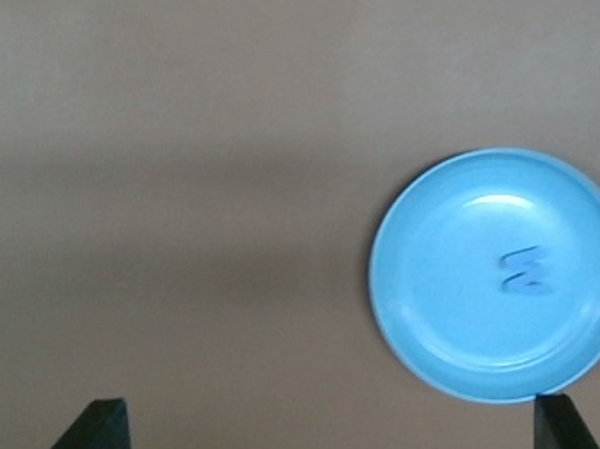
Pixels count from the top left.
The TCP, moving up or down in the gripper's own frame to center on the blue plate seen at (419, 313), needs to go 108 millimeters down.
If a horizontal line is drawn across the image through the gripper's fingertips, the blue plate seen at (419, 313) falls above it.
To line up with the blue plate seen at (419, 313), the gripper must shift right.
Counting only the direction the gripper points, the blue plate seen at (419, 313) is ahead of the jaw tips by 367 millimeters.
